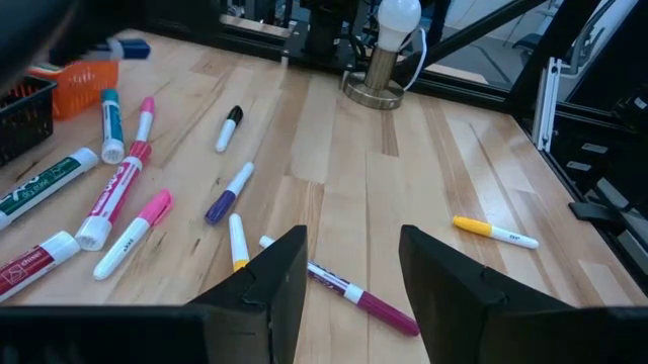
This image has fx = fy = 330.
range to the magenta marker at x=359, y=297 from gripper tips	0.14 m.
